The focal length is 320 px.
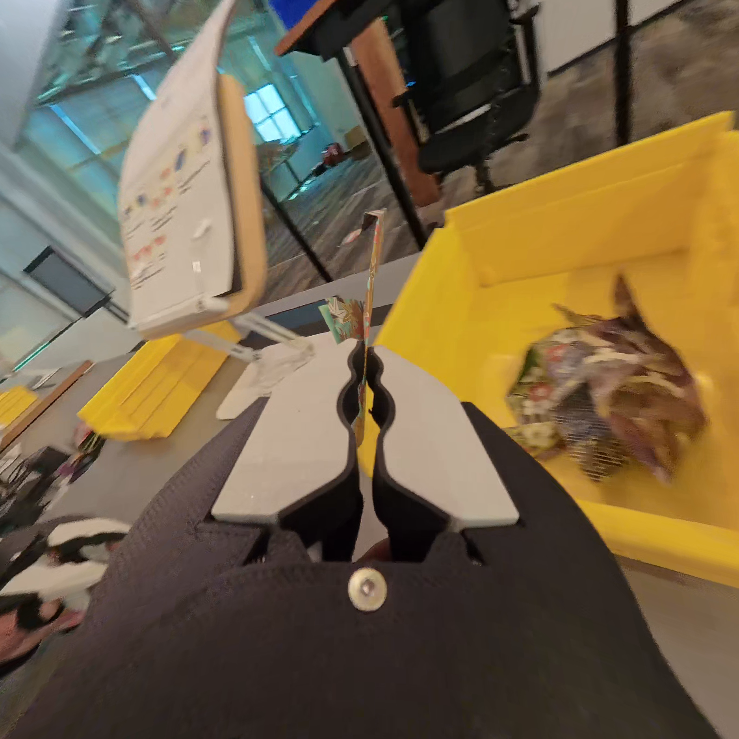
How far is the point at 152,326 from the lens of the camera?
41.6 cm

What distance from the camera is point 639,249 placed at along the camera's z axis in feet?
0.988

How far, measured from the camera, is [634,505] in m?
0.189

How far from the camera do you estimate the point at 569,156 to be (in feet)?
6.527

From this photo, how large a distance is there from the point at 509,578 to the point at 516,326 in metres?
0.317

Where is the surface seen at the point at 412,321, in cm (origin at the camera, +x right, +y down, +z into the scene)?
(3.8, -4.4, 28.6)

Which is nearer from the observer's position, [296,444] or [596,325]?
[296,444]

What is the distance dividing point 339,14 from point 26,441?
6.698 ft

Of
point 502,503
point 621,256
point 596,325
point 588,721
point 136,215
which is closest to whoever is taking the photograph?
point 588,721

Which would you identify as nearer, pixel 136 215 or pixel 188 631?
pixel 188 631

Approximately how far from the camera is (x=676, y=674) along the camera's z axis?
144 mm

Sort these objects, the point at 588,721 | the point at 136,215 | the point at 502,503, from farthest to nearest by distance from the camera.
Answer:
the point at 136,215
the point at 502,503
the point at 588,721

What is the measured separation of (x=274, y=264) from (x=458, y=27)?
312.9cm

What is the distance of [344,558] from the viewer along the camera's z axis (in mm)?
257

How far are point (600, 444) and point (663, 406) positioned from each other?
0.049 m

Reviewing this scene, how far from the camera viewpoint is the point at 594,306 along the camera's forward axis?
0.297m

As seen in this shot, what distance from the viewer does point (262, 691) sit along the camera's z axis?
0.129ft

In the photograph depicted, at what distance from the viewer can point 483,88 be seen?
61.73 inches

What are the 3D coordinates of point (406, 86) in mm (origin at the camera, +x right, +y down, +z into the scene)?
(253, -1969, 2216)

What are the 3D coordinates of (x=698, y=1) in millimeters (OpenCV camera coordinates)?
(2662, -2986, 2612)

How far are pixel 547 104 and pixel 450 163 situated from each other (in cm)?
231.2

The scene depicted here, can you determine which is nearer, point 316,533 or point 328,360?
point 316,533

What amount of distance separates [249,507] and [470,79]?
2.127m
